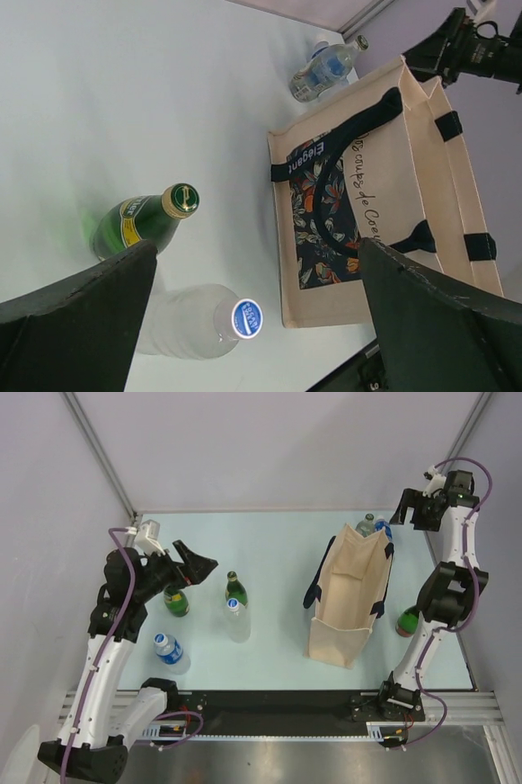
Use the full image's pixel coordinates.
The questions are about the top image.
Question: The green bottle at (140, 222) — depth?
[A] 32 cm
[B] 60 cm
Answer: A

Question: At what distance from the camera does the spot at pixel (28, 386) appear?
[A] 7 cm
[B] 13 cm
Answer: A

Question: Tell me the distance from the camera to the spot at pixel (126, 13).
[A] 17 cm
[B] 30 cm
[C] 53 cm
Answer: C

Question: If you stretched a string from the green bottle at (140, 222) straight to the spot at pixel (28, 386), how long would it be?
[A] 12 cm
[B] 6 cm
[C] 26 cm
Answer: C

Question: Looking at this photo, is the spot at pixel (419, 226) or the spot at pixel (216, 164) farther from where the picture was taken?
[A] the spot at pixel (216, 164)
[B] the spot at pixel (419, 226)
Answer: A

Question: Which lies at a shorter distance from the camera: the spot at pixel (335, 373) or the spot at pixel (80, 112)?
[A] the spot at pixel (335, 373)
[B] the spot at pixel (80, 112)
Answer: B

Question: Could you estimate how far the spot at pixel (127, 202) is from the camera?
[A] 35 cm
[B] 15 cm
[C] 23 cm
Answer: A

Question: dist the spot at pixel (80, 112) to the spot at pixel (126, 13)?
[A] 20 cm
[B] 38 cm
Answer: A

